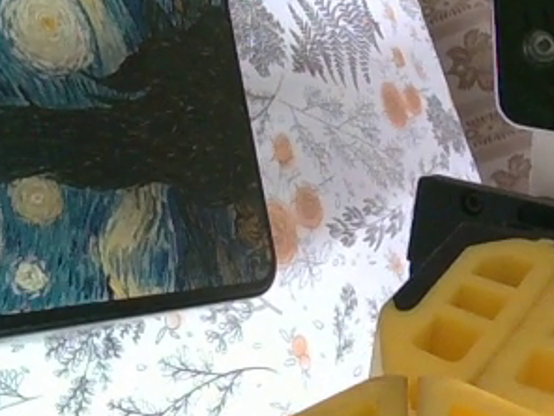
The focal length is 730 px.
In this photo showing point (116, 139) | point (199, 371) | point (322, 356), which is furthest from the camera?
point (322, 356)

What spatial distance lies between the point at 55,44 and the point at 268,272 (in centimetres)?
10.9

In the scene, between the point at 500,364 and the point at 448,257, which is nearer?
the point at 500,364

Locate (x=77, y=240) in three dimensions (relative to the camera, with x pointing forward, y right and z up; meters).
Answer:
(0.216, -0.054, -0.009)

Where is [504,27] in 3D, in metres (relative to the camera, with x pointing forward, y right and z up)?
(0.158, 0.051, 0.041)

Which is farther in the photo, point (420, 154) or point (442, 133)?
point (442, 133)

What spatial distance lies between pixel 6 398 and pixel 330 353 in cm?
20.4

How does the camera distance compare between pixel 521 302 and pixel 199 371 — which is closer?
pixel 521 302

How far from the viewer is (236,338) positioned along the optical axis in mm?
384

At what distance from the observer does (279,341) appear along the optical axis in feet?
1.340

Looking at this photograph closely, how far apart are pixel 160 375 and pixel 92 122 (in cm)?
14.8

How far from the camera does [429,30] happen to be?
0.761 metres

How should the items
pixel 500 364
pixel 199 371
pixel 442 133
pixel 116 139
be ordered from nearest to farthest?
pixel 500 364
pixel 116 139
pixel 199 371
pixel 442 133

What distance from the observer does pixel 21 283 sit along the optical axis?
0.656 ft

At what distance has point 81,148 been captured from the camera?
22.4 cm

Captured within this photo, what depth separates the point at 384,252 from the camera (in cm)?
52.5

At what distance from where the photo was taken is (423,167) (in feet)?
2.002

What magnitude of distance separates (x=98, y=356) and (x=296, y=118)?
215mm

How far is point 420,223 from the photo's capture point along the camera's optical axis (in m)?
0.188

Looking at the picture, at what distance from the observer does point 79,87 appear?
228 mm

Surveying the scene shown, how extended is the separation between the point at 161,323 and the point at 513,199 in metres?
0.215

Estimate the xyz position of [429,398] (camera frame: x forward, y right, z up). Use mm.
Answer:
(83, 18, -22)

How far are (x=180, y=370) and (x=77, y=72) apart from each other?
16.7cm
